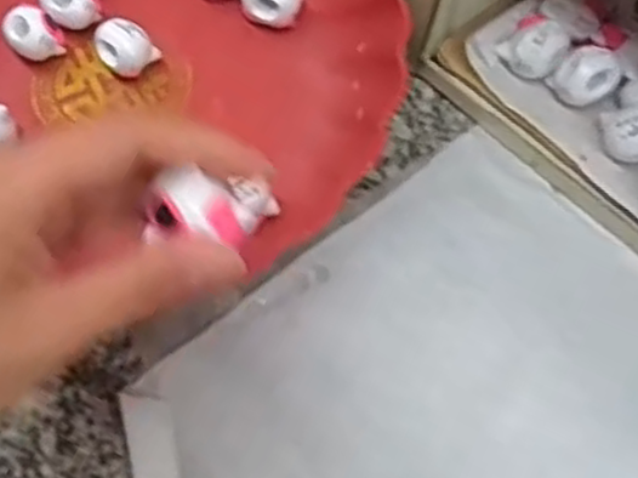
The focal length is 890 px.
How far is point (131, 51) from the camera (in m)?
0.38
